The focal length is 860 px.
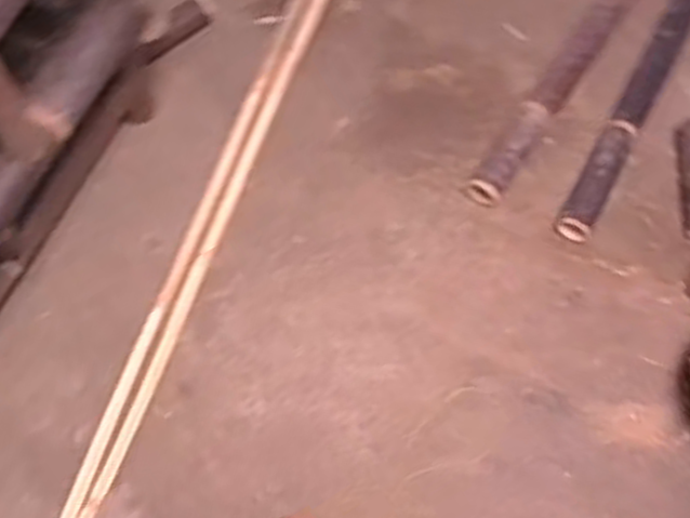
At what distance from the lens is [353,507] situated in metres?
1.482

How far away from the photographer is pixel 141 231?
5.808 feet

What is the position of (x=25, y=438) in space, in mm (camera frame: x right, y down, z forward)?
(-585, 334, 1610)

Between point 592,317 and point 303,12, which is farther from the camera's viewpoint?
point 303,12

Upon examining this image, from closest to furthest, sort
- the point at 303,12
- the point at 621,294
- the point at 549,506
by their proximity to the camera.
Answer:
1. the point at 549,506
2. the point at 621,294
3. the point at 303,12

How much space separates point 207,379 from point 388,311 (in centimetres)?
37.1

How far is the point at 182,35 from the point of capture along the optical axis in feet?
6.250

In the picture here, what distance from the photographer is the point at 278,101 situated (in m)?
1.843

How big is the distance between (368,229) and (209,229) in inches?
12.54

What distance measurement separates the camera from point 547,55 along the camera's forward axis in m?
1.884

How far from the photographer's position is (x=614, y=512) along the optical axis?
4.913 feet

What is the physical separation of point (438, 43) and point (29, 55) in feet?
2.916

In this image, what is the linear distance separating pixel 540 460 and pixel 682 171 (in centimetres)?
72.2

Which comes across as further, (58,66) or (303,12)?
(303,12)

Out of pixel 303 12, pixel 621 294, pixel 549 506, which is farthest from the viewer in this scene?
pixel 303 12

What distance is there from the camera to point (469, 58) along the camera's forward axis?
6.479 ft

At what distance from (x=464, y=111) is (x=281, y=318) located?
1.984ft

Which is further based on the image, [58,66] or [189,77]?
[189,77]

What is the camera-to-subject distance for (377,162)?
181.0cm

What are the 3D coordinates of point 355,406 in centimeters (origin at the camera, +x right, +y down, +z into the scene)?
(2.1, 27.6, 159.2)

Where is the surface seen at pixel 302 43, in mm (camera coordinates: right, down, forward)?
(-83, -438, 1846)

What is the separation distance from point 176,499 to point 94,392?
26.0 cm

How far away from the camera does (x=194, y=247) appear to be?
1764 millimetres
